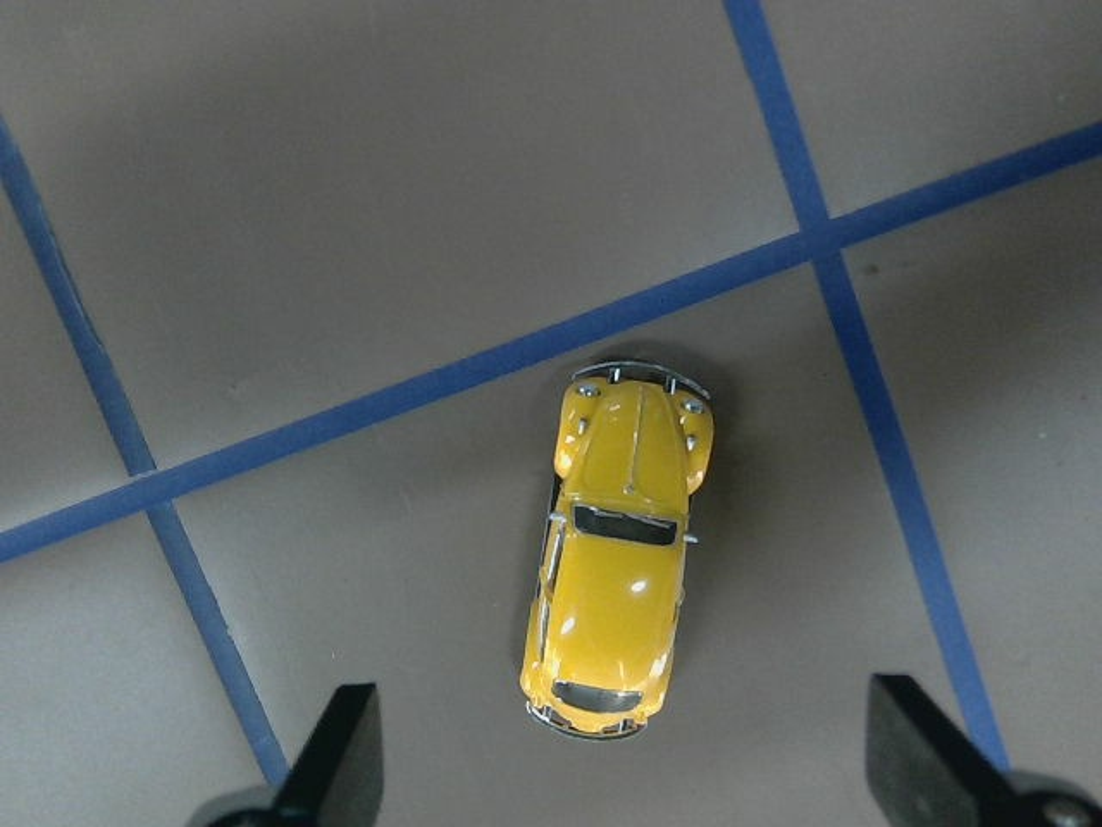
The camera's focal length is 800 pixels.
Can you estimate how wide the yellow beetle car actually is?
[a] 4.0 cm [b] 6.7 cm
[a]

Before I go further, how long is the yellow beetle car?
[a] 7.2 cm [b] 11.4 cm
[b]

Please tell me the depth of the yellow beetle car as seen from the camera.
[a] 41.2 cm [b] 22.3 cm [c] 12.1 cm [d] 76.1 cm
[b]

